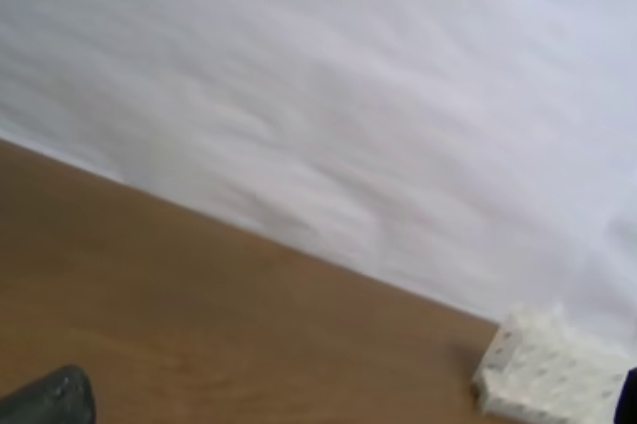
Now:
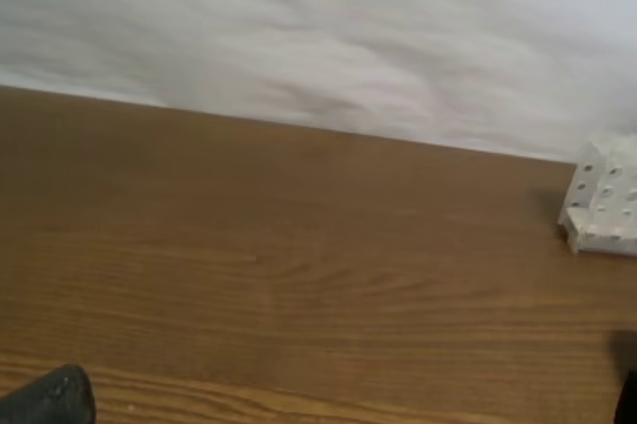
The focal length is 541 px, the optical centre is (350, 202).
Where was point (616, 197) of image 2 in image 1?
[528, 368]
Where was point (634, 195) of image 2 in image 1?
[544, 370]
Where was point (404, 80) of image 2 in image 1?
[357, 214]
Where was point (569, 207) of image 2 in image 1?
[485, 368]
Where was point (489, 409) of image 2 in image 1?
out of view
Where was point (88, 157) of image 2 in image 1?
[35, 220]
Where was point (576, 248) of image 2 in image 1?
[485, 410]
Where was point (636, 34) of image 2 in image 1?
[564, 221]
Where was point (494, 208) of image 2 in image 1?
[417, 354]
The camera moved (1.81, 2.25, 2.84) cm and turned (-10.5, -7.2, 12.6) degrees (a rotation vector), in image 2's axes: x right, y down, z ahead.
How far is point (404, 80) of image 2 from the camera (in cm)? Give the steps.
Match in image 1: (357, 214)
Lens distortion: small
Without the rotation = (357, 214) rotated by (10.5, 7.2, -12.6) degrees = (417, 105)
Parallax in y = 105 - 80 = 25 px
Pixels from centre = 105 - 202 = -97 px
Depth = (focal length × move down - pixels from centre × move ahead) / parallax = (541 × 2.25 - (-97) × 2.84) / 25 = (1217.25 - (-275.48)) / 25 = 1492.73 / 25 = 59.7 cm
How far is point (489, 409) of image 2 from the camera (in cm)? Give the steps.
Match in image 1: out of view, so can't triangulate
Depth by eye ≈ 31.5 cm
